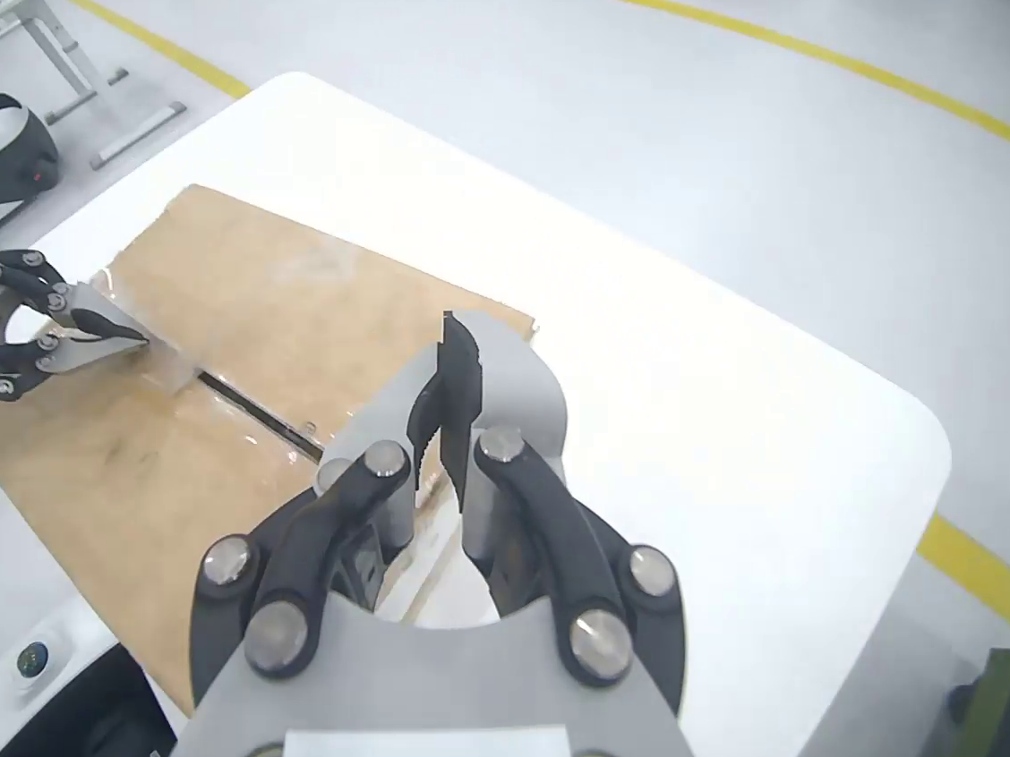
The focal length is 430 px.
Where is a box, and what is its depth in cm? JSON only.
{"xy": [250, 310], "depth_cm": 27.6}
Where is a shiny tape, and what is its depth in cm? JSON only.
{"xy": [174, 373], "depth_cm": 26.3}
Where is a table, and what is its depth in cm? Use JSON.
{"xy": [697, 427], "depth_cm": 34.9}
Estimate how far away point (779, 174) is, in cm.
127.6
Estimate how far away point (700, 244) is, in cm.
119.3
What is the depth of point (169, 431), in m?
0.24
